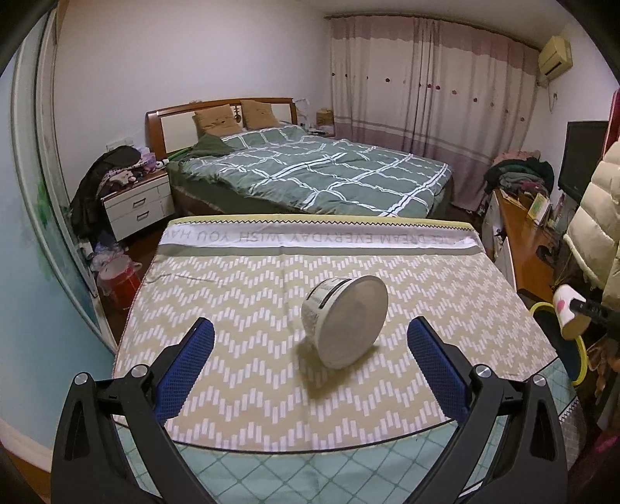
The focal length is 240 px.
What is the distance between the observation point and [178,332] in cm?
23.8

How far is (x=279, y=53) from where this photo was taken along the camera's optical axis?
216.3cm

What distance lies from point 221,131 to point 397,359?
2.273m

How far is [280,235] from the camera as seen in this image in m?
0.400

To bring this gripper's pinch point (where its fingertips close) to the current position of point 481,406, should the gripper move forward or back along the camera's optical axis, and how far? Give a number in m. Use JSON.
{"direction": "back", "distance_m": 0.085}

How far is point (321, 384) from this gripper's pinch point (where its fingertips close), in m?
0.116

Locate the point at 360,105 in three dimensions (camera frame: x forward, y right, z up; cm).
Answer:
(277.0, 74.3, 207.7)

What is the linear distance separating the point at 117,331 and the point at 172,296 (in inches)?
45.24

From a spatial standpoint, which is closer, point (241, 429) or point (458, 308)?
point (241, 429)

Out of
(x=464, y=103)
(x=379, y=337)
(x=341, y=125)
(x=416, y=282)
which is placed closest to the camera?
(x=379, y=337)

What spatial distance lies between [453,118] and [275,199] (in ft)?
8.546

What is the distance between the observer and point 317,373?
0.702 feet

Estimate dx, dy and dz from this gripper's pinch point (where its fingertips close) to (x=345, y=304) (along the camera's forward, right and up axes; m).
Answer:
(0.065, 0.033, -0.006)

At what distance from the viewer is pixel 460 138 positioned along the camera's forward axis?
7.163 feet

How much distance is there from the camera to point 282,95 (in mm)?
2541

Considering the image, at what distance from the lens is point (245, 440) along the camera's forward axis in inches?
6.01

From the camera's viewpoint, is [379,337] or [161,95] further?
[161,95]

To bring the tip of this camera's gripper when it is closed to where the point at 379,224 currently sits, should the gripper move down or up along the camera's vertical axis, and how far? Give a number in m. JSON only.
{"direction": "up", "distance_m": 0.092}

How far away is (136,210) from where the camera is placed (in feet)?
4.764

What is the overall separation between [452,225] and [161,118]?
225.1 cm

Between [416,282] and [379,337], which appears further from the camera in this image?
[416,282]

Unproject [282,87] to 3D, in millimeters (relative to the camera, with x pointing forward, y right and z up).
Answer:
(2481, -314, 2140)

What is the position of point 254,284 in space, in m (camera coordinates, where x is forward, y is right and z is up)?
(0.312, -0.070, -0.039)

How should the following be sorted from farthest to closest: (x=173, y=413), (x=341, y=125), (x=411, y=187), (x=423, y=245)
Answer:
1. (x=341, y=125)
2. (x=411, y=187)
3. (x=423, y=245)
4. (x=173, y=413)

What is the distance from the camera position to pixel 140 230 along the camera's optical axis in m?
1.645

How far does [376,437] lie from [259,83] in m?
3.050

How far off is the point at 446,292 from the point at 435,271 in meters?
0.051
